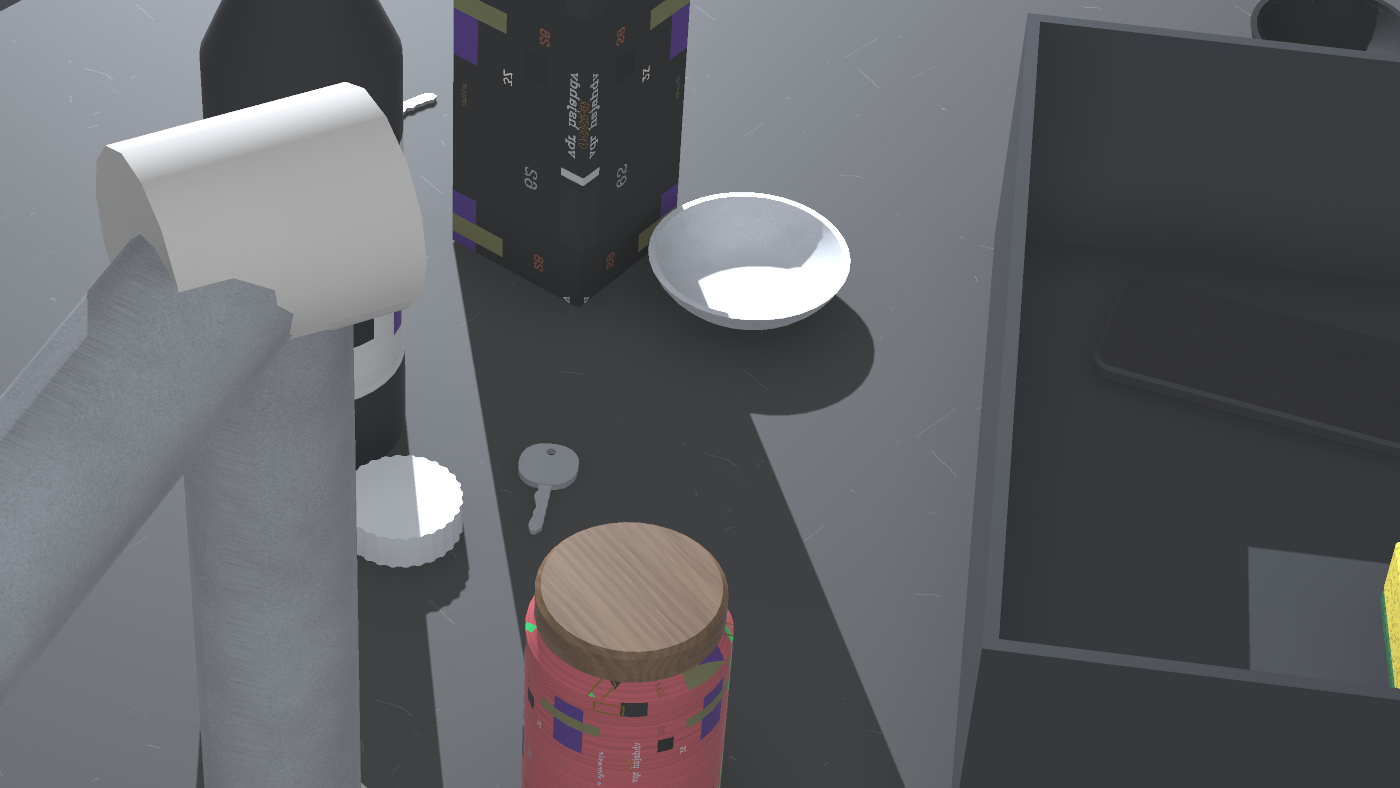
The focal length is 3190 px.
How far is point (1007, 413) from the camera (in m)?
1.170
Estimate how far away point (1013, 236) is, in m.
1.248
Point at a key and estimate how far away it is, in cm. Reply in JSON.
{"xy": [546, 475], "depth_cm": 130.2}
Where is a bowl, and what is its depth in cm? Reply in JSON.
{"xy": [749, 259], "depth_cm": 141.2}
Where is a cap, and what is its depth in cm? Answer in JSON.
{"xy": [407, 511], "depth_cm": 126.4}
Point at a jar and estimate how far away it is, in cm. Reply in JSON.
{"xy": [626, 662], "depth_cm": 107.6}
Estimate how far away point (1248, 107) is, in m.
1.375
